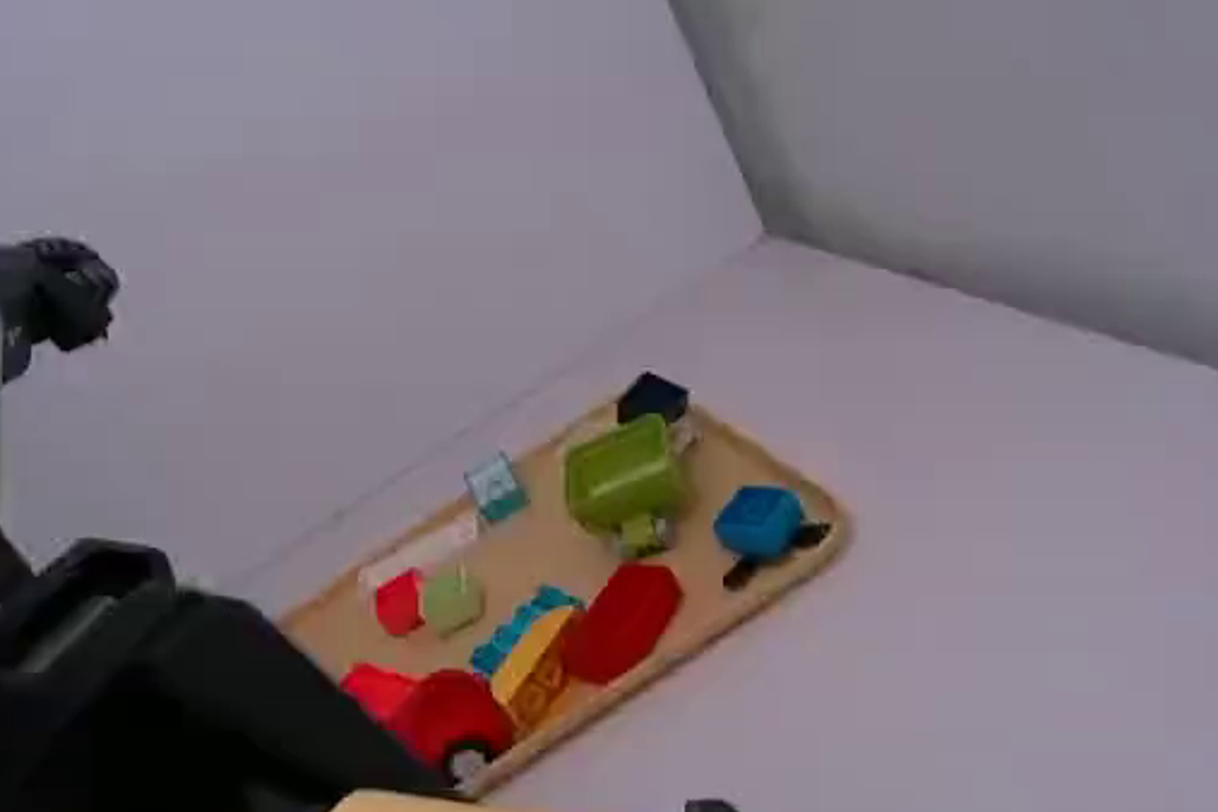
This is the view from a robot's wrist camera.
What's the minimum gripper opening that fits around the green block at (450, 594)? (in cm) Tell me briefly.
Roughly 3.7 centimeters.

Checking: how far is the green block at (450, 594) from my camera right now? (in cm) Tell me briefly.
56.6 centimeters.

What's the range from the camera to the red car at (450, 721)? (in cm) Tell me briefly.
Close to 45.4 centimeters.

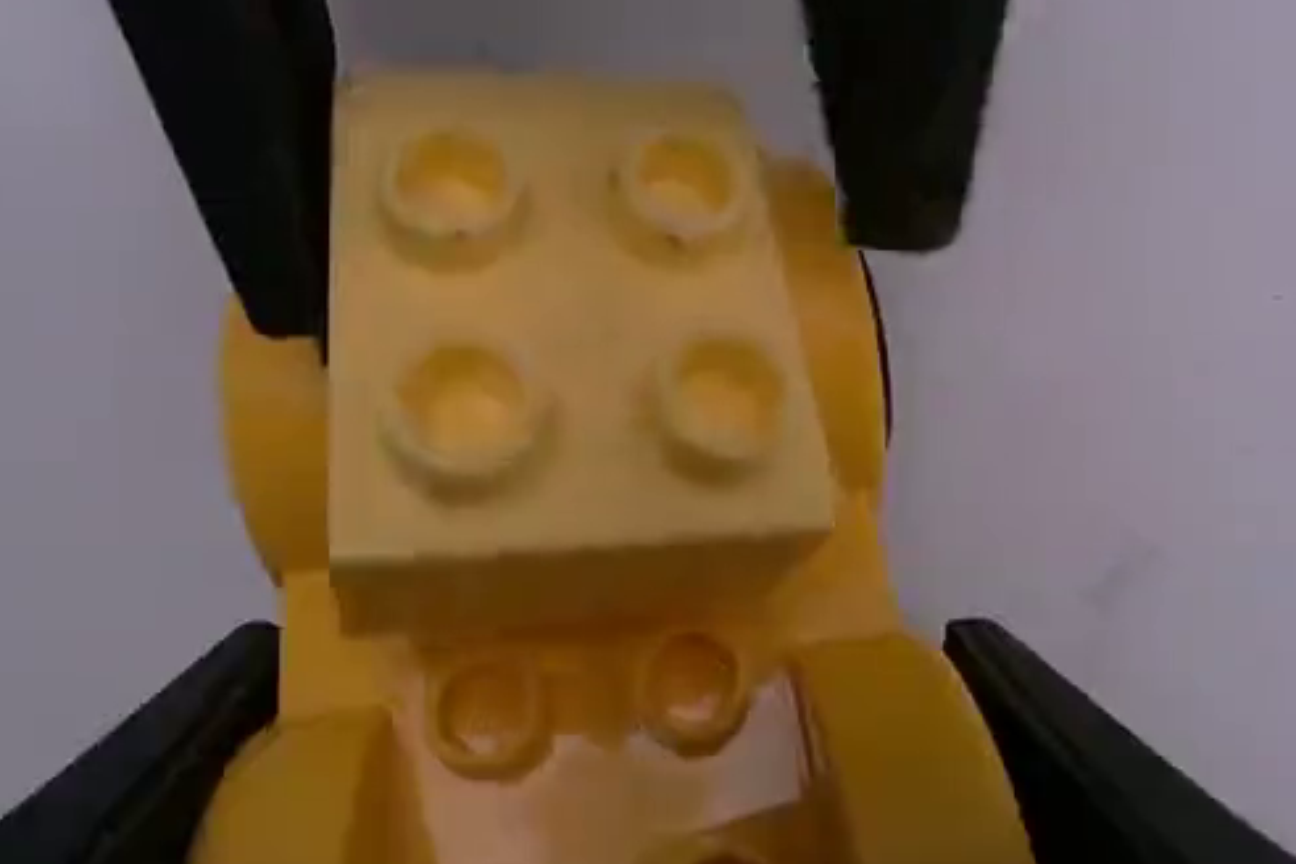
What's the minimum gripper opening that fits around the yellow block at (580, 435)? (in cm) Tell me briefly.
Roughly 3.0 centimeters.

Checking: how far is the yellow block at (580, 435) from my camera right now? (in cm) Tell me briefly.
6.3 centimeters.

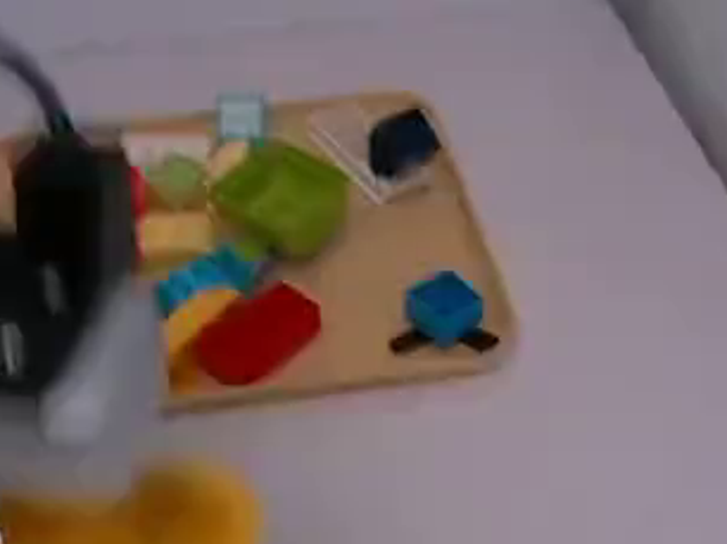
What's the minimum gripper opening that fits around the red block at (260, 331)? (in cm) Tell me briefly.
Roughly 4.3 centimeters.

Checking: how far is the red block at (260, 331) from my camera right now? (in cm) Tell me briefly.
50.5 centimeters.

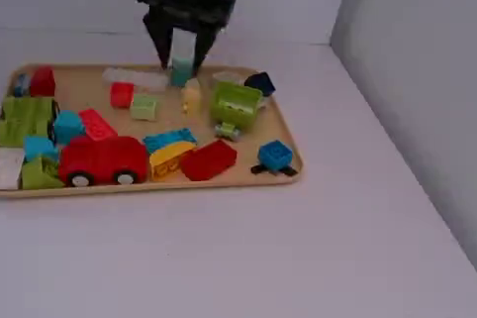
Checking: how far is the red wheeled car at (116, 159) from my camera right now? (in cm) Tell me briefly.
43.5 centimeters.

